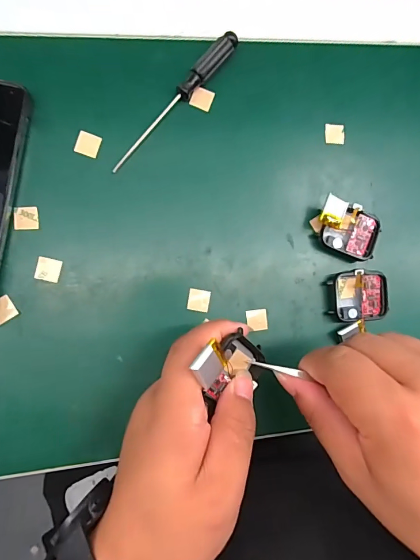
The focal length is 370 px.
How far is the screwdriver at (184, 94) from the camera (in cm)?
26.8
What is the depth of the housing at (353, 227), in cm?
28.3
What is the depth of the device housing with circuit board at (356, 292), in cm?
28.5
